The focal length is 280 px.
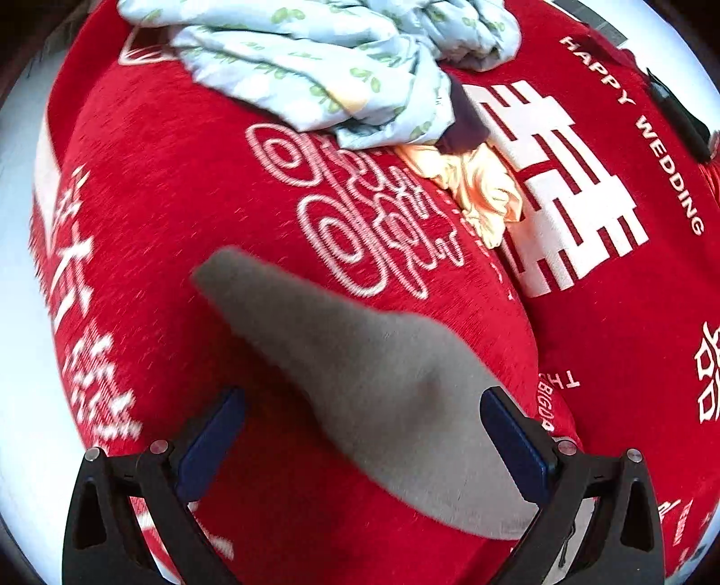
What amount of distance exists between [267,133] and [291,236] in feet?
0.33

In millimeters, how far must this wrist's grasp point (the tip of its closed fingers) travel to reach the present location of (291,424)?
40

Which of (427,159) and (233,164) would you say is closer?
(233,164)

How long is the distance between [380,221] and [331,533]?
0.20m

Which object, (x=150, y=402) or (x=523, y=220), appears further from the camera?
(x=523, y=220)

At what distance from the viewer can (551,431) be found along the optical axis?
304 mm

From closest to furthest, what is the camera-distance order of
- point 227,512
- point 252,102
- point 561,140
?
1. point 227,512
2. point 252,102
3. point 561,140

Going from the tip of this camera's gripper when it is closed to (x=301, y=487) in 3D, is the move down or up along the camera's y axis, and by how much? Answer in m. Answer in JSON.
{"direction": "down", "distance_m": 0.048}

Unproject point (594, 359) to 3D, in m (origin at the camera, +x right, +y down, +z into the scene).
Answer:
(0.396, 0.089, 0.345)

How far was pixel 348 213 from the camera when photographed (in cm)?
18.6

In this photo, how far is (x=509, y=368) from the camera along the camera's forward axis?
0.836 feet

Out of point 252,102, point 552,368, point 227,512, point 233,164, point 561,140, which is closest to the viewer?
point 227,512

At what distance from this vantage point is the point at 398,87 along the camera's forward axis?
193 millimetres

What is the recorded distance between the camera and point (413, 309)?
0.606 feet

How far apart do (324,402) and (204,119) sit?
0.21 m

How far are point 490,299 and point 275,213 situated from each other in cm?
23.9

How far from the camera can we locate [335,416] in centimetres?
12.4

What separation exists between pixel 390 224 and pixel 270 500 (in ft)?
0.66

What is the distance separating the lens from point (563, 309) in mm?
354

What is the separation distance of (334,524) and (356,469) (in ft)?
0.11

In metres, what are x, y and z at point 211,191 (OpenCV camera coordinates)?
(-0.088, -0.067, 0.135)

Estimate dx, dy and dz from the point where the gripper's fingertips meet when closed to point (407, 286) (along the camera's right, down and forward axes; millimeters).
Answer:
(32, -49, 60)

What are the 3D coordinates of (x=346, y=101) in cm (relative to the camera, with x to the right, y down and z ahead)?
(-1.3, -16.7, 18.0)

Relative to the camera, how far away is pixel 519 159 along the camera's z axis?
0.32 metres

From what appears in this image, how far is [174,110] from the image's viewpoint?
138 mm

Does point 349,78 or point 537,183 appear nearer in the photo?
point 349,78

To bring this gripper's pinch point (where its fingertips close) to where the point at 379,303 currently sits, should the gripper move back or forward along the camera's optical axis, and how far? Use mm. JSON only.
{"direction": "forward", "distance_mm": 37}
